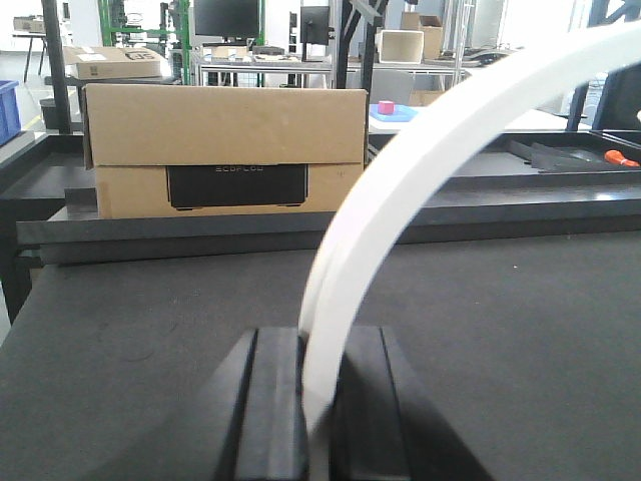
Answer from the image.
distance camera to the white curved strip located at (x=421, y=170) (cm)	8
